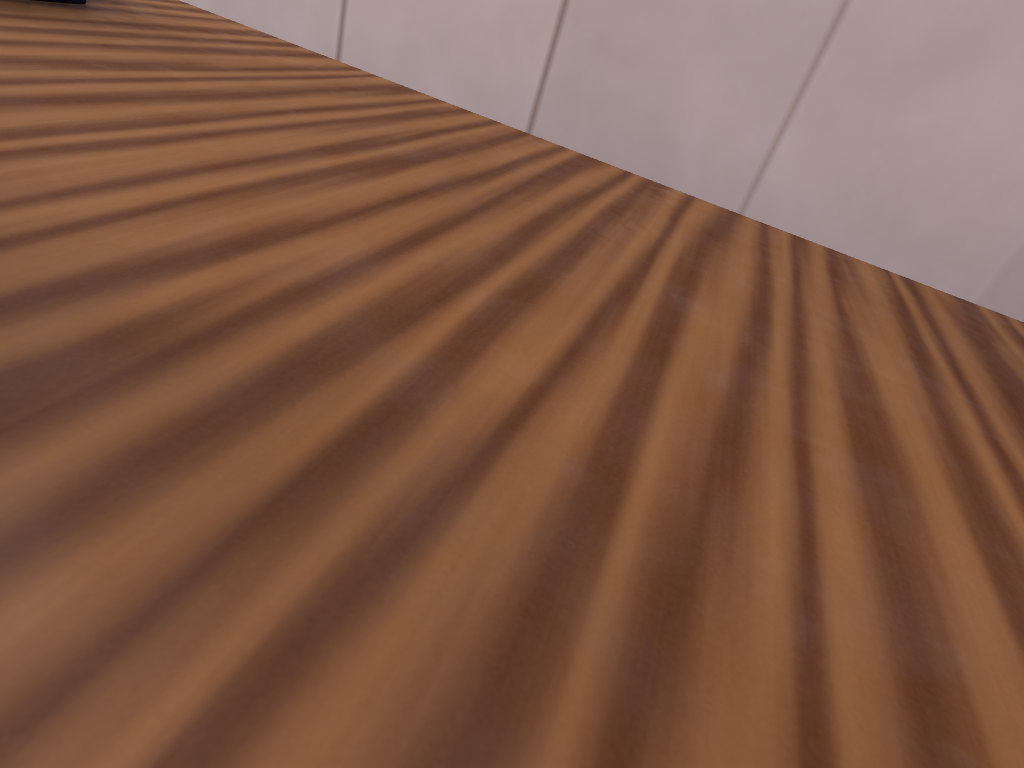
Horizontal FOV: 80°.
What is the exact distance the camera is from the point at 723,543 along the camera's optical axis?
225 millimetres

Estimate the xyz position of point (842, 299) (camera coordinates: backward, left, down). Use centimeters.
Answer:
(-52.8, -28.5, -7.3)

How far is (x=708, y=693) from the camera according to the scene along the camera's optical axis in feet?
0.562

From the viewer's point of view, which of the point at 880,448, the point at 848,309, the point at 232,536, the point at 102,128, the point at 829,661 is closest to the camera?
the point at 232,536

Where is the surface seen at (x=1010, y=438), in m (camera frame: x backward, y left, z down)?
(-0.380, -0.310, 0.034)

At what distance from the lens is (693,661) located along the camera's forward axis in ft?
0.586

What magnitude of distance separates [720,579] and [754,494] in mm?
59

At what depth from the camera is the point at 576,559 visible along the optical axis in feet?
0.650

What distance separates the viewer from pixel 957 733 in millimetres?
184

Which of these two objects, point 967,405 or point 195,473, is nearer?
point 195,473

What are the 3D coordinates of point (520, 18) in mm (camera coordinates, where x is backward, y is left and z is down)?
(-771, -11, -460)

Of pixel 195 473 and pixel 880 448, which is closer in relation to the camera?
pixel 195 473

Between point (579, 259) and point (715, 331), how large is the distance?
105 mm

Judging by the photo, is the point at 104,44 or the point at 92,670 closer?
the point at 92,670

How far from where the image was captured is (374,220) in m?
0.382

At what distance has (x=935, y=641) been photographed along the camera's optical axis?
0.214m

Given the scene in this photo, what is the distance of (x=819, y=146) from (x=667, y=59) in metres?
0.208

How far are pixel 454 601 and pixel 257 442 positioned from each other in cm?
8.4

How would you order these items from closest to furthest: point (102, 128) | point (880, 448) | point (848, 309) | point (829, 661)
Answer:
point (829, 661) < point (880, 448) < point (102, 128) < point (848, 309)

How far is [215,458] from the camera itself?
191mm

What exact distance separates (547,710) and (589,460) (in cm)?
10.5

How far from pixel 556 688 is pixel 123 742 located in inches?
3.83

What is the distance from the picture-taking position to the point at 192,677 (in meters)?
0.137
